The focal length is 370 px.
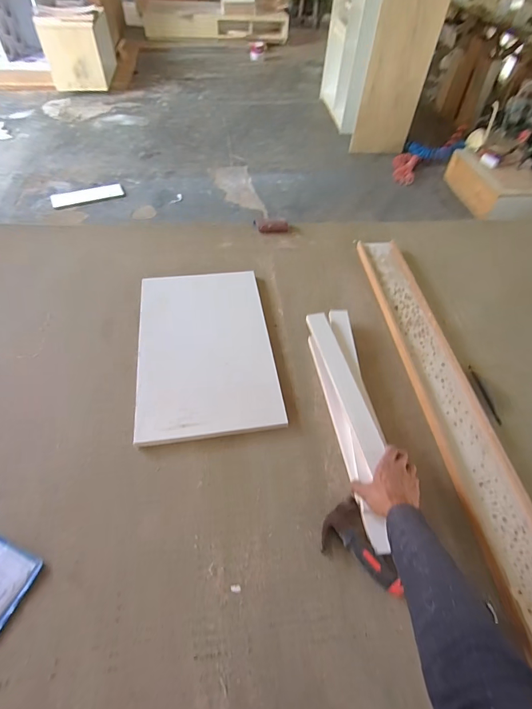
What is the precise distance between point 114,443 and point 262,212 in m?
2.148

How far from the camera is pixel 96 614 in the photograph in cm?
55.5

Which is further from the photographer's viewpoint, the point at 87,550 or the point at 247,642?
the point at 87,550

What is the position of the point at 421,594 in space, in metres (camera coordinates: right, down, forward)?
(0.188, 0.289, 0.441)

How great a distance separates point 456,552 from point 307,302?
2.101 feet

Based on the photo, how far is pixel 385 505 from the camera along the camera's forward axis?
572 mm

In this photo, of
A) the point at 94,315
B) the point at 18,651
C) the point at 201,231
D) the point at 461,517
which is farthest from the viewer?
the point at 201,231

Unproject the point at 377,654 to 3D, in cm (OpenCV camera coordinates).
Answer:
(16.6, 44.7, 54.5)

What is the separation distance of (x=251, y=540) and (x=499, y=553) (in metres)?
0.418

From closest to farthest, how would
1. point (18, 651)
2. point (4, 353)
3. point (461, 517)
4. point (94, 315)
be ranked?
point (18, 651), point (461, 517), point (4, 353), point (94, 315)

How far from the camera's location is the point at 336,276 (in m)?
1.058

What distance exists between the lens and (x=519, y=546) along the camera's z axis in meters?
0.619

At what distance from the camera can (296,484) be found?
68.8 centimetres

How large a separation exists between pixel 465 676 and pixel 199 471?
18.66 inches

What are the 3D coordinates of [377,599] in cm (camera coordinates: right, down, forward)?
(17.8, 39.3, 58.6)

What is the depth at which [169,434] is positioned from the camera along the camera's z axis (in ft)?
2.358

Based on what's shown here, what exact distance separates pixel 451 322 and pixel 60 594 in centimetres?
102.4

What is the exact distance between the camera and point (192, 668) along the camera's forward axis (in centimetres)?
52.2

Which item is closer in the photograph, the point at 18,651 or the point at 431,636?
the point at 431,636

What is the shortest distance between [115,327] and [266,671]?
0.740m

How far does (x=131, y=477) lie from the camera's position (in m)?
0.678

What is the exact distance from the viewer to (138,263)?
1035 millimetres

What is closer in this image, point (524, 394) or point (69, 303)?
point (524, 394)
